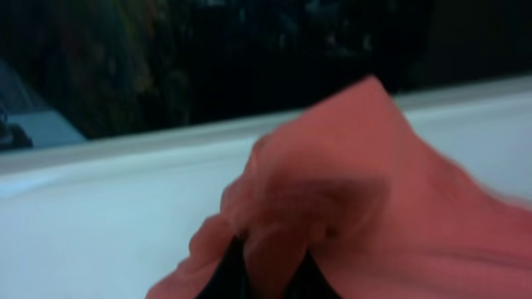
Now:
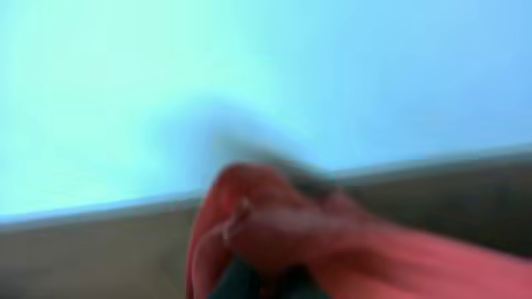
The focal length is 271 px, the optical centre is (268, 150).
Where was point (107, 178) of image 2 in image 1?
out of view
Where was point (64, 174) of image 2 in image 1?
out of view
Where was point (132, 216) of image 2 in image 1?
out of view
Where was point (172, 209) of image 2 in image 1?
out of view
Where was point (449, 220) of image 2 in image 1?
out of view
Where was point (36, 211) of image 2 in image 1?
out of view
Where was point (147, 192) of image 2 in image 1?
out of view
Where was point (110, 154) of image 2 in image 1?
out of view
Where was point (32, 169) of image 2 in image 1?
out of view
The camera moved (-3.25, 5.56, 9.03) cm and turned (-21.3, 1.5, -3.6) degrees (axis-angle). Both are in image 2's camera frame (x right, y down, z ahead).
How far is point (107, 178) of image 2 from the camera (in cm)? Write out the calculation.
Match in image 1: out of view, so can't triangulate
Depth by eye ≈ 40.0 cm
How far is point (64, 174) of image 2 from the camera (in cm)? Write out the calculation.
Match in image 1: out of view, so can't triangulate
Depth by eye ≈ 38.4 cm
